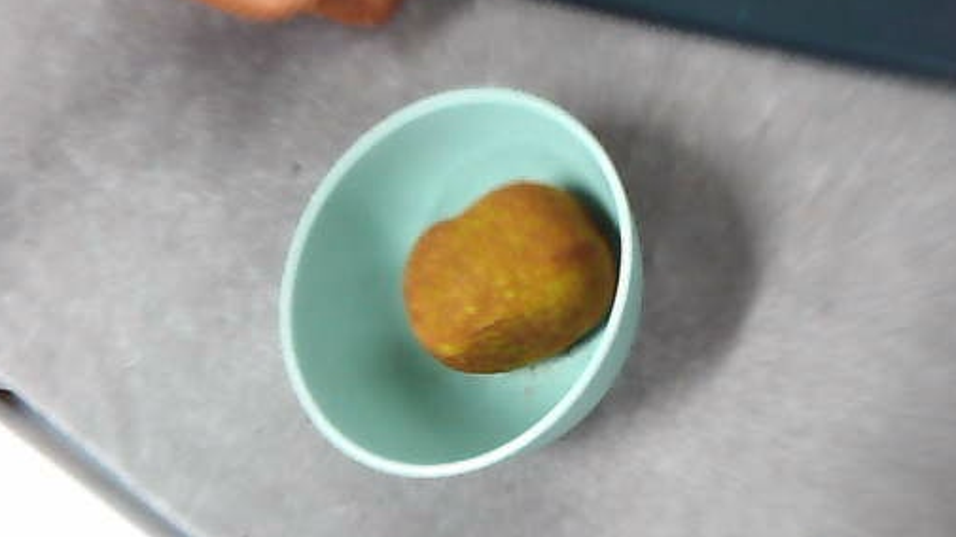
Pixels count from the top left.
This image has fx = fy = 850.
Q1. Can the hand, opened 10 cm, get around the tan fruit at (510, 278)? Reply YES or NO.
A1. YES

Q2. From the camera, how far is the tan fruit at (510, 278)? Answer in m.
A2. Roughly 0.255 m.

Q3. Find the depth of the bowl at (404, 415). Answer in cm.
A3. Roughly 28.0 cm from the viewpoint.

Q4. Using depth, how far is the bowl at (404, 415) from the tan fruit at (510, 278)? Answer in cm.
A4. roughly 6.1 cm

